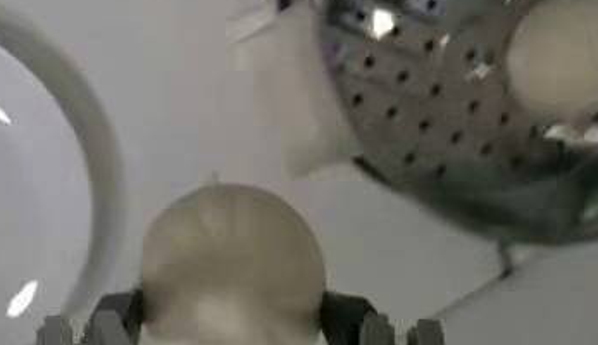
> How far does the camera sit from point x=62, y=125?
16.9 inches.
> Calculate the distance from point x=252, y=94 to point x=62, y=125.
6.4 inches.
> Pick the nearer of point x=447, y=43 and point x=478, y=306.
Point x=447, y=43.
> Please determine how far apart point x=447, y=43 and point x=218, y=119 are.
7.9 inches.
